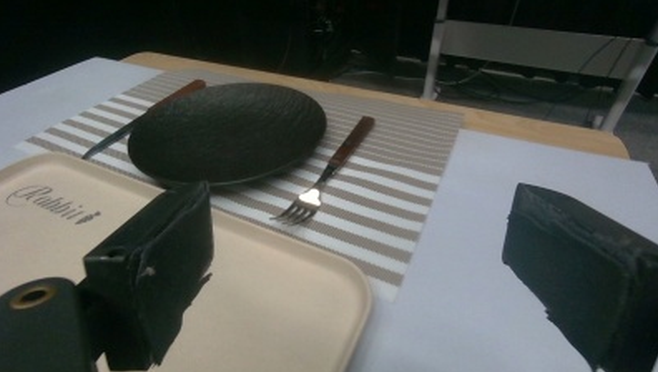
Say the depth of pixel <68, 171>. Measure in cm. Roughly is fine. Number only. 36
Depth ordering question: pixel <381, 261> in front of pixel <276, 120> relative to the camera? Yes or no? Yes
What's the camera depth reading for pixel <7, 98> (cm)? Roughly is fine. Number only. 50
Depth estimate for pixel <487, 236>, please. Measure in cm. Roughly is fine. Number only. 29
